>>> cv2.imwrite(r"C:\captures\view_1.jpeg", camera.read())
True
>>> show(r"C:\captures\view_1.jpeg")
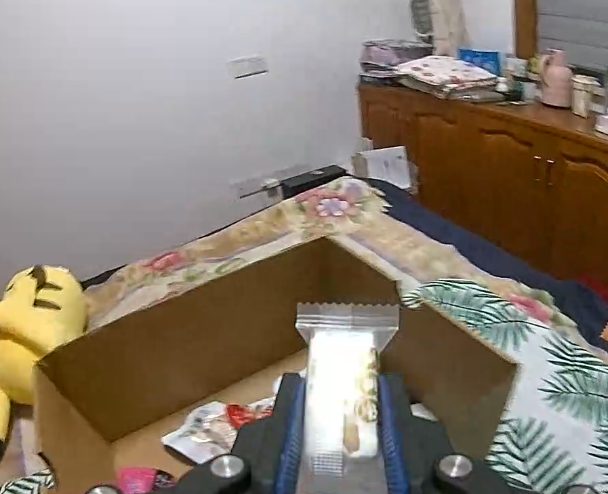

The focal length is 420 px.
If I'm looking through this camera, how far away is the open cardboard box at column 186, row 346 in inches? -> approximately 14.7 inches
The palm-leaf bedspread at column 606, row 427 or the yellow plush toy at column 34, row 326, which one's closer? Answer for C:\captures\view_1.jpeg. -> the palm-leaf bedspread
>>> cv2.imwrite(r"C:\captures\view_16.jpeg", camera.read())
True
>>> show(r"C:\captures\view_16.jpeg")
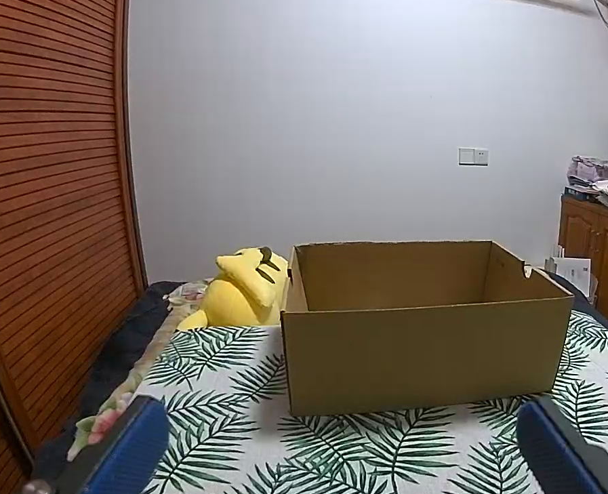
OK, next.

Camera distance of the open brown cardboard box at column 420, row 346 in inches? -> approximately 15.2 inches
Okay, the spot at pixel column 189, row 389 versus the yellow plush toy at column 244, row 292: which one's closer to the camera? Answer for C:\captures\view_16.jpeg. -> the spot at pixel column 189, row 389
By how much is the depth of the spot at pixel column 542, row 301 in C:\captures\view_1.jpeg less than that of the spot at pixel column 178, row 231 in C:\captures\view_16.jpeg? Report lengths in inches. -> 59.0 inches
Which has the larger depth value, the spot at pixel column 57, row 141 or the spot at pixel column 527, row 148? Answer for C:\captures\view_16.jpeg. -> the spot at pixel column 527, row 148
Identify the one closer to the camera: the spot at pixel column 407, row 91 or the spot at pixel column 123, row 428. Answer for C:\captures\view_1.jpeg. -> the spot at pixel column 123, row 428
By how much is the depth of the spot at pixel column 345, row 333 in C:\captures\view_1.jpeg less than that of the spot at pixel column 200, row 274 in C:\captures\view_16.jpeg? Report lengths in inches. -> 88.9 inches
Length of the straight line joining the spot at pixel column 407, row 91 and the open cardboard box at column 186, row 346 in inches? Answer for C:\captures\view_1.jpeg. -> approximately 71.0 inches
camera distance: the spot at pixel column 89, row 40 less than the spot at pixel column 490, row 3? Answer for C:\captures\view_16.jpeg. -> yes
